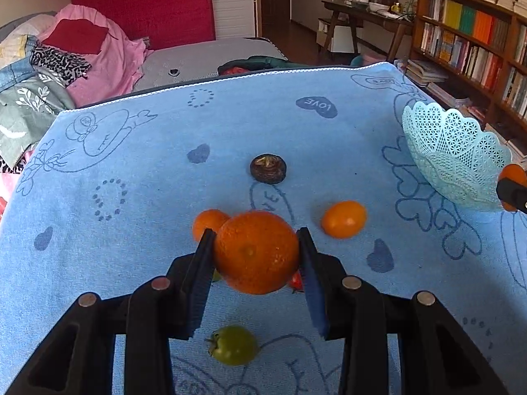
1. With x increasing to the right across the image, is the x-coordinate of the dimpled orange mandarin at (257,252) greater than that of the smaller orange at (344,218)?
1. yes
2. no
2
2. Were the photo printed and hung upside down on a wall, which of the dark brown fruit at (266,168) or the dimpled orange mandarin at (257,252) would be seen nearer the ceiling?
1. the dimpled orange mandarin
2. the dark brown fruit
1
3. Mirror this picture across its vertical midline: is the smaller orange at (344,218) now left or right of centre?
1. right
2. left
2
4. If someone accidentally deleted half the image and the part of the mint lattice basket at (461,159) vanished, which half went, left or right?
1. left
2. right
2
